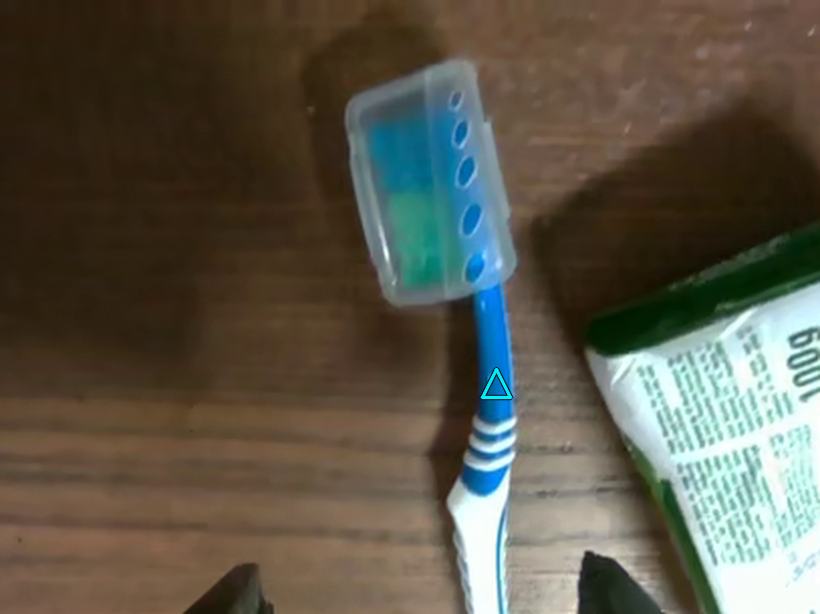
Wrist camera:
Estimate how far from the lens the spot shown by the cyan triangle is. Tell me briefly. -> Approximately 122 millimetres.
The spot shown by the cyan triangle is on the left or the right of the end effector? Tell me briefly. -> My answer: right.
